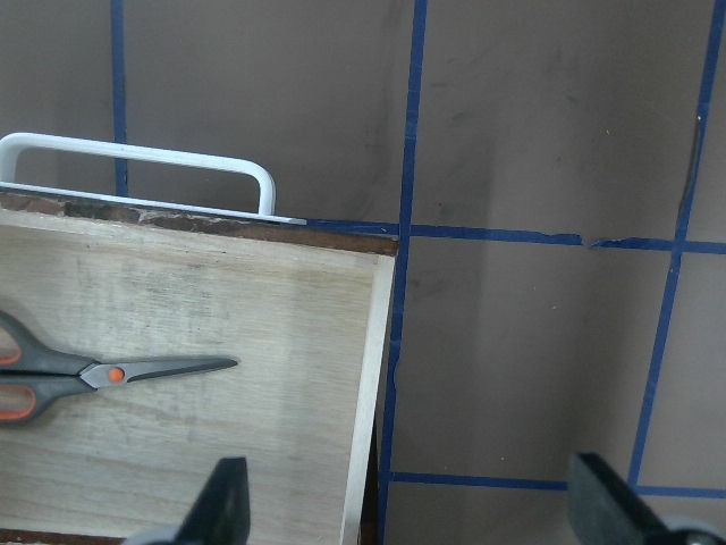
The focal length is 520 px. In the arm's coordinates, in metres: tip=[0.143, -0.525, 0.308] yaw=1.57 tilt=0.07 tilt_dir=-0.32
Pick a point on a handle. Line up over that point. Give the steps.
Handle: at (16, 142)
Spot straight below the gripper: (387, 283)
Offset right in the picture ≈ -0.213 m
Offset up in the picture ≈ 0.112 m
Picture right, in the arm's axes = (cos(yaw), sin(yaw)) = (cos(1.57), sin(1.57)) = (0.001, 1.000)
Picture up, in the arm's axes = (-sin(yaw), cos(yaw)) = (-1.000, 0.001)
Move = offset right * picture right + offset up * picture up = -0.213 * (0.001, 1.000) + 0.112 * (-1.000, 0.001) = (-0.112, -0.213) m
Goal = tip + move = (0.143, -0.525) + (-0.112, -0.213) = (0.031, -0.738) m
Length of the move = sqrt((-0.112)^2 + (-0.213)^2) = 0.241 m
Already lined up (within 0.02 m)? 0.241 >= 0.02, so no
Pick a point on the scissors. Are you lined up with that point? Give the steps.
Scissors: at (39, 375)
Spot straight below the gripper: (387, 283)
Offset right in the picture ≈ -0.228 m
Offset up in the picture ≈ -0.033 m
Picture right, in the arm's axes = (cos(yaw), sin(yaw)) = (cos(1.57), sin(1.57)) = (0.001, 1.000)
Picture up, in the arm's axes = (-sin(yaw), cos(yaw)) = (-1.000, 0.001)
Move = offset right * picture right + offset up * picture up = -0.228 * (0.001, 1.000) + (-0.033) * (-1.000, 0.001) = (0.033, -0.228) m
Goal = tip + move = (0.143, -0.525) + (0.033, -0.228) = (0.176, -0.753) m
Length of the move = sqrt(0.033^2 + (-0.228)^2) = 0.230 m
Lined up (within 0.02 m)? 0.230 >= 0.02, so no
